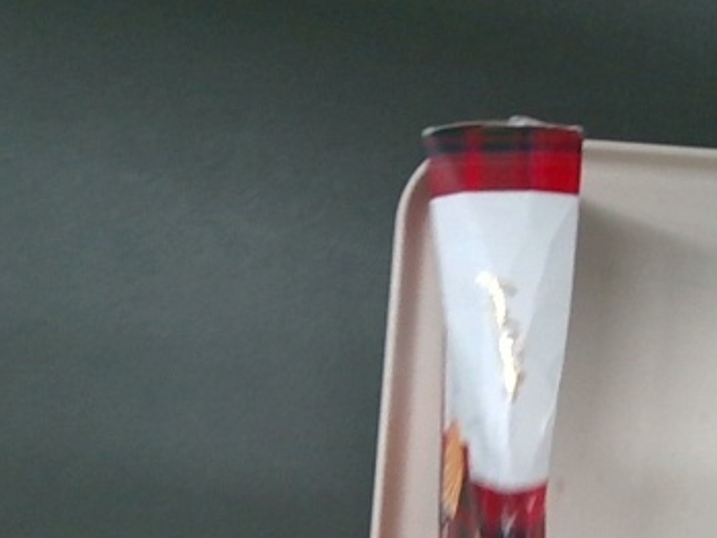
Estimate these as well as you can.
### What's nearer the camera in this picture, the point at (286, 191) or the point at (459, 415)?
Between the point at (286, 191) and the point at (459, 415), the one closer to the camera is the point at (459, 415).

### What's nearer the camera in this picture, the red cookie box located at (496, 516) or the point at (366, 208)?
Between the red cookie box located at (496, 516) and the point at (366, 208), the one closer to the camera is the red cookie box located at (496, 516).

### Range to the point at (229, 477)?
From where the picture was taken, the point at (229, 477) is about 31.9 cm away.

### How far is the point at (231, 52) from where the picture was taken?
The range from the camera to the point at (231, 52) is 33.3 cm.

